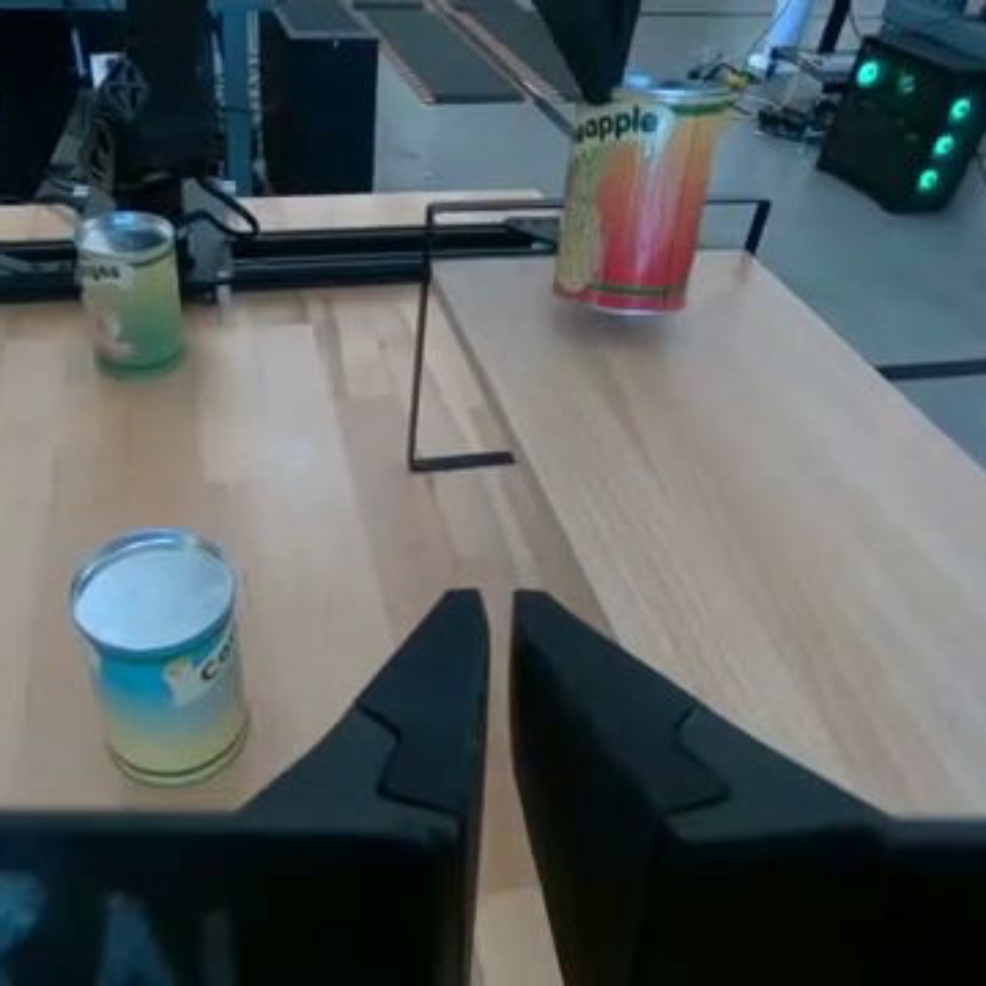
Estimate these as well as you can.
### the green can seen at <130, 277>, width
Answer in centimetres. Digits only.
6.4

### What is the depth value of the black frame bar seen at <469, 461> in centimetres? Digits only.
59.8

### Please estimate the real-world length of the green can seen at <130, 277>, taking its longest visible dimension. Answer in centimetres. Digits only.
11.6

